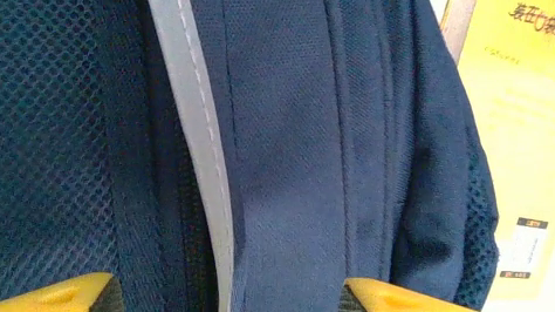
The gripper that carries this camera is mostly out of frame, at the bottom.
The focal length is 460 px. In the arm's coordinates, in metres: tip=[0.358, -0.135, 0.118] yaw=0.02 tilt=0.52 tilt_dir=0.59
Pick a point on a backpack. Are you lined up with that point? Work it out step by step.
Backpack: at (329, 80)
Spot straight below the gripper: (209, 276)
Error right in the image ≈ 0.042 m
Error up in the image ≈ 0.041 m
Image right, in the arm's axes = (cos(yaw), sin(yaw)) = (cos(0.02), sin(0.02)) = (1.000, 0.020)
Image up, in the arm's axes = (-sin(yaw), cos(yaw)) = (-0.020, 1.000)
Move = error right × image right + error up × image up = 0.042 × (1.000, 0.020) + 0.041 × (-0.020, 1.000) = (0.041, 0.042) m
Goal = tip + move = (0.358, -0.135) + (0.041, 0.042) = (0.399, -0.093) m
Distance to move = √(0.041² + 0.042²) = 0.059 m
Lined up (within 0.02 m)? 0.059 ≥ 0.02, so no
